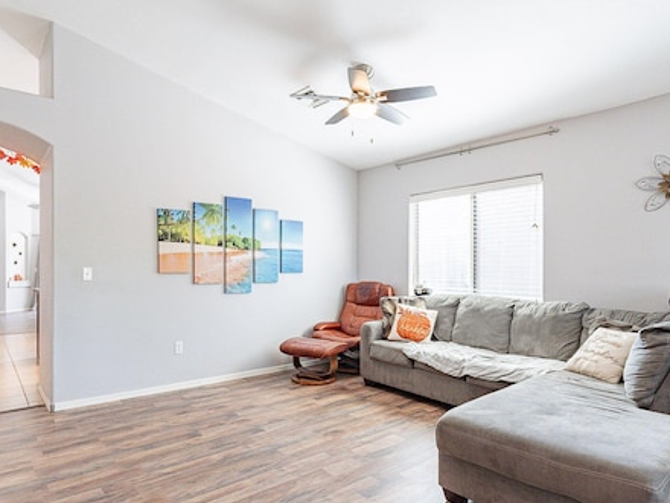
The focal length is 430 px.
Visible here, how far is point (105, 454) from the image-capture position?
2737mm

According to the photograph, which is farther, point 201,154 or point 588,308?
point 201,154

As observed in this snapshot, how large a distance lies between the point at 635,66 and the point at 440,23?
144 centimetres

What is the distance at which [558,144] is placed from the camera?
13.3 feet

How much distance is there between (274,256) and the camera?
198 inches

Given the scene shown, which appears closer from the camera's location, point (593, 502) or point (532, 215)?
point (593, 502)

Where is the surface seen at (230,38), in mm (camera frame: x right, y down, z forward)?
(-836, -1684, 3512)

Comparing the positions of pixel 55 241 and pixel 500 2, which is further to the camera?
pixel 55 241

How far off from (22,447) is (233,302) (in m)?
2.24

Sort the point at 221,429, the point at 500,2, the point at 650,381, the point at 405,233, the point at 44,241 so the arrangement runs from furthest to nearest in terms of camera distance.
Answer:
the point at 405,233 → the point at 44,241 → the point at 221,429 → the point at 500,2 → the point at 650,381

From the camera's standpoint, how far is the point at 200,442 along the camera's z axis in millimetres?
2950

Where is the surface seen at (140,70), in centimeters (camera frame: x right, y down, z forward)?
(-184, -169, 413)

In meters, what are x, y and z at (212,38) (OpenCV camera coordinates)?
(-0.99, -1.71, 3.56)

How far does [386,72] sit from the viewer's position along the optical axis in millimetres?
3615

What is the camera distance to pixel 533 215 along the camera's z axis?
425 cm

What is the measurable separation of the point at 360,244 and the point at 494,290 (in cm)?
202

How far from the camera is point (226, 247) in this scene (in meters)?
4.62

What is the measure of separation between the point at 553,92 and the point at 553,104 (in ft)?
0.68

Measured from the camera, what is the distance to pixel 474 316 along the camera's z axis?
4.30m

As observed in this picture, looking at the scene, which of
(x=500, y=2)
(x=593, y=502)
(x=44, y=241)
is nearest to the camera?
(x=593, y=502)

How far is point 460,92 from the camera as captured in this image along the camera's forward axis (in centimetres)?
377

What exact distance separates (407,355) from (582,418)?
78.2 inches

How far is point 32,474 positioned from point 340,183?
4.45 m
